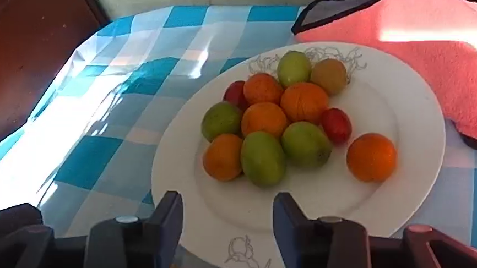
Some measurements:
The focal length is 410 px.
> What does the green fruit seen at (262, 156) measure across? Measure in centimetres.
To grasp the green fruit seen at (262, 156), the gripper must open about 2.7 cm.
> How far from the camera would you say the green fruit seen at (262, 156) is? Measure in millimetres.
The camera sees the green fruit seen at (262, 156) at a depth of 249 mm.
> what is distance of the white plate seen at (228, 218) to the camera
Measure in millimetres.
From the lens, the white plate seen at (228, 218) is about 253 mm away.
